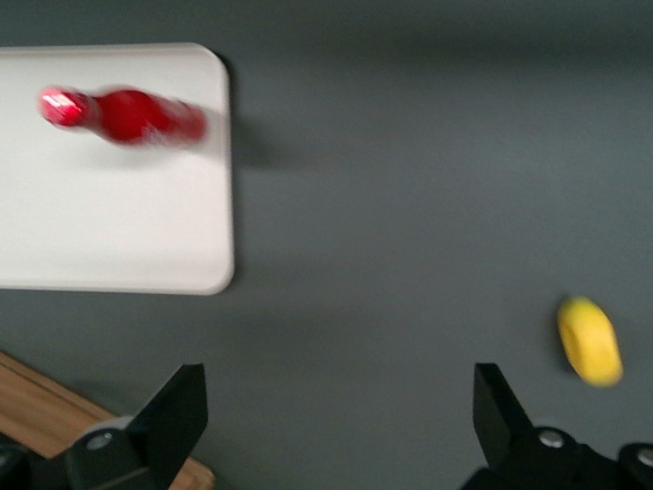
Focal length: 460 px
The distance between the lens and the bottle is 37.9 centimeters.
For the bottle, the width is 4.6 centimeters.
